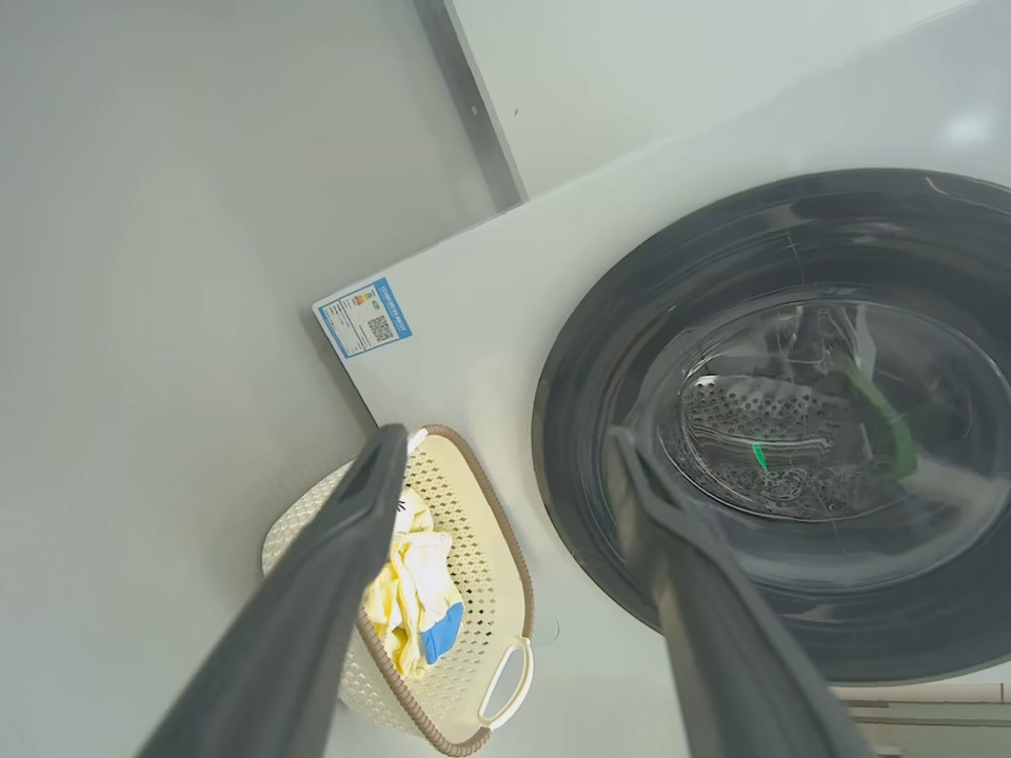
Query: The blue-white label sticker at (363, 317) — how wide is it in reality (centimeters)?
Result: 6.4 cm
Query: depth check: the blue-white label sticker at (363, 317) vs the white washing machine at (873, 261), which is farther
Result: the blue-white label sticker
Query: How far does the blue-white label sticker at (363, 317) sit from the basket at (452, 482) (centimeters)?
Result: 21.4 cm
